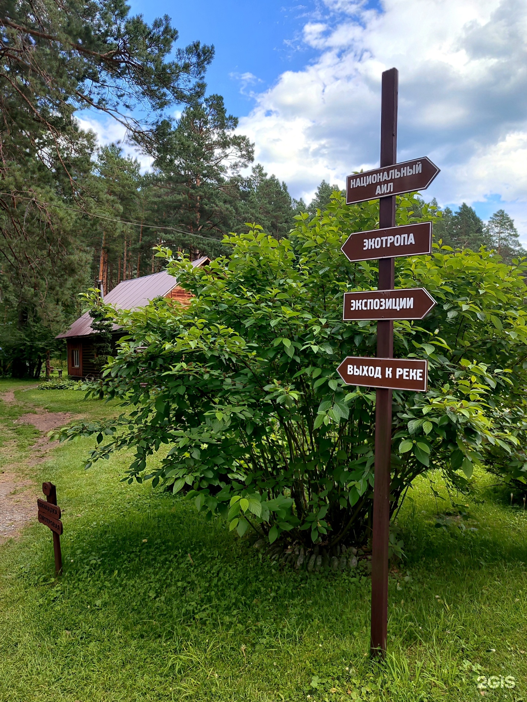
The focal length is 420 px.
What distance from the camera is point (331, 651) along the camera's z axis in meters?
2.72

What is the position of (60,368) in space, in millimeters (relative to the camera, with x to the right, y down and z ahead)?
(-15939, 1339, 33062)

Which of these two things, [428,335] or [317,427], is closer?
[317,427]

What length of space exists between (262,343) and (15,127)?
9821 millimetres

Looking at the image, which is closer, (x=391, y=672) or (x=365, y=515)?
(x=391, y=672)

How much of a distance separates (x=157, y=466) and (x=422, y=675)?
5.75 m

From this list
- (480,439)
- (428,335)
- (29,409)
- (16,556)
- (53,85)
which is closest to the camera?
(480,439)

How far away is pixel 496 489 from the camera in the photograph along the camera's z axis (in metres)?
5.79

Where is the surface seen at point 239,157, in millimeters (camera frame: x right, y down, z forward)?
(-1558, -12620, 27312)

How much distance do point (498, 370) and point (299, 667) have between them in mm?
2267

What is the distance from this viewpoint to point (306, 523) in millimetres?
3357

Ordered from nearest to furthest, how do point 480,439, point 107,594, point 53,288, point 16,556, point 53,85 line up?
point 480,439 < point 107,594 < point 16,556 < point 53,85 < point 53,288

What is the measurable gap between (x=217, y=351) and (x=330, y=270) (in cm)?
106

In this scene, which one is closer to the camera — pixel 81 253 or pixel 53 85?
pixel 53 85

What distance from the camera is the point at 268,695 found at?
2.46 meters

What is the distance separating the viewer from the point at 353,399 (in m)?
2.83

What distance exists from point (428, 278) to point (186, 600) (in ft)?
10.2

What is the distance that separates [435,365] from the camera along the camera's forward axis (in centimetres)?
289

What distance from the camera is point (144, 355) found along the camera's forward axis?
131 inches

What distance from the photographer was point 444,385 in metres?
2.75

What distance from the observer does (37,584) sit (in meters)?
3.90

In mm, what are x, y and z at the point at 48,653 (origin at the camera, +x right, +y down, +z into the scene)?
(-1519, 2145, 2973)

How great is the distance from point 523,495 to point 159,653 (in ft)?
15.7
